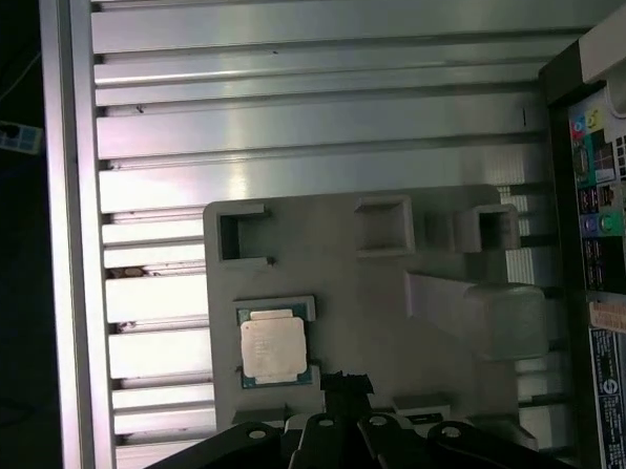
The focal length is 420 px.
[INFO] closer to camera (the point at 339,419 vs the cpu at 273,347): the point at 339,419
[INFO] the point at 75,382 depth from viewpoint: 29.6 cm
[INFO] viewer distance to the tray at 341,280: 29.7 cm
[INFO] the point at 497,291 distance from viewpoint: 16.3 cm
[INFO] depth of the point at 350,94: 30.9 cm
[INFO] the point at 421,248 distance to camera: 29.9 cm
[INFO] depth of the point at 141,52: 30.7 cm
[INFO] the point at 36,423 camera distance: 107.8 cm
